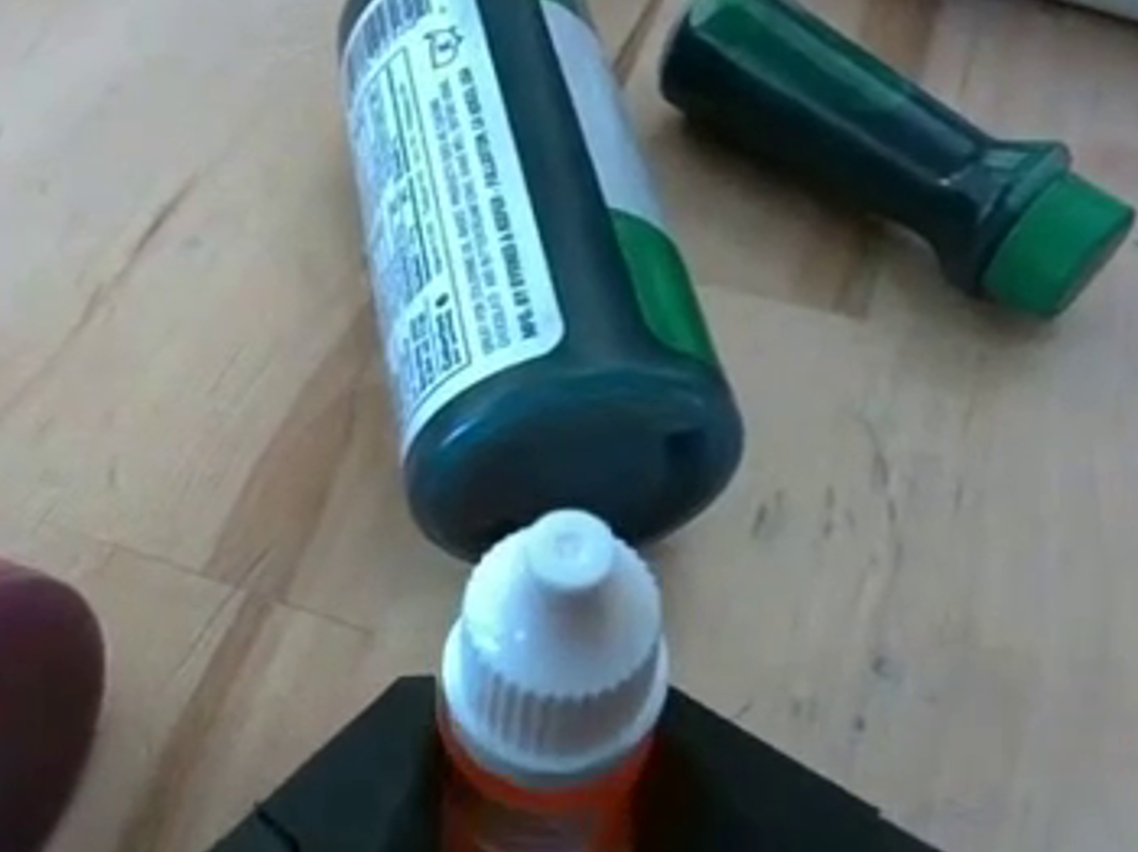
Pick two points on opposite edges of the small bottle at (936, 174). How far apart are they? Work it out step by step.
Actual size ≈ 6.4 cm
Endpoints: (675, 32), (1103, 266)
Size in the image = √((1103 - 675)² + (266 - 32)²) = 488 px
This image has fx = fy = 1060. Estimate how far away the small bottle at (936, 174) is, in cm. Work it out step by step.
Depth = focal length · actual size / size in the image = 1060 · 6.4 / 488 = 13.9 cm
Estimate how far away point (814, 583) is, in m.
0.12
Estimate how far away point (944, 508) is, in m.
0.12
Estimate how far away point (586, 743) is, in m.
0.08
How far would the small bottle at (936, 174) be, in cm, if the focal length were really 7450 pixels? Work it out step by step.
Depth = focal length · actual size / size in the image = 7450 · 6.4 / 488 = 97.7 cm
